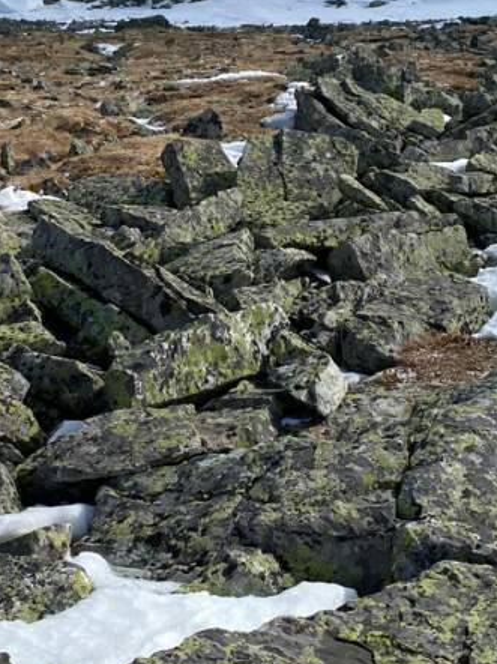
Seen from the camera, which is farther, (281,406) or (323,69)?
(323,69)

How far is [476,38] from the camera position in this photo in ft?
216

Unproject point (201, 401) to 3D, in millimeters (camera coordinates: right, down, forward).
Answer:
(-716, 999, 13884)

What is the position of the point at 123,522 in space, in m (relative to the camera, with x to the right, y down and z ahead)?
(-1.49, 2.18, 11.08)

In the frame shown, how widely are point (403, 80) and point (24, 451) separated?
27.7 metres

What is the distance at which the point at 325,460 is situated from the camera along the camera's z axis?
37.0 feet

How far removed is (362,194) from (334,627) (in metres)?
14.4

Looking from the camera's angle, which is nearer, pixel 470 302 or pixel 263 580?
pixel 263 580

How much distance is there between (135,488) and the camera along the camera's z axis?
454 inches

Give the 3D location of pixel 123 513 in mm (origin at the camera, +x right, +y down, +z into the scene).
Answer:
(-1510, 2111, 11227)

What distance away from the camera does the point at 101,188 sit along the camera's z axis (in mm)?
22251

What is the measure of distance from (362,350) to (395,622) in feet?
24.9

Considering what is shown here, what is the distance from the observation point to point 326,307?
16.6 metres

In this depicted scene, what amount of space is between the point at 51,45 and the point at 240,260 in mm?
62382

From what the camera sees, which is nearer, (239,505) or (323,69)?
(239,505)

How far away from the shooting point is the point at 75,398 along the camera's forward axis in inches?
537

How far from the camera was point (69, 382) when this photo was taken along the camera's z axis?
13.7 m

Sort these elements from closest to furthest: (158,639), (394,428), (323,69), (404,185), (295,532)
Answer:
(158,639)
(295,532)
(394,428)
(404,185)
(323,69)

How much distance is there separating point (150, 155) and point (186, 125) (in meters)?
4.65

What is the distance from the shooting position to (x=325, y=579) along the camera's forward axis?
32.8 ft

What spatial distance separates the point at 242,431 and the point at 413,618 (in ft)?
15.3

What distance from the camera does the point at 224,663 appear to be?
7.18 meters

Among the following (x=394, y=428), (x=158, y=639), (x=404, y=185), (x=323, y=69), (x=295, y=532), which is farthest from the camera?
(x=323, y=69)
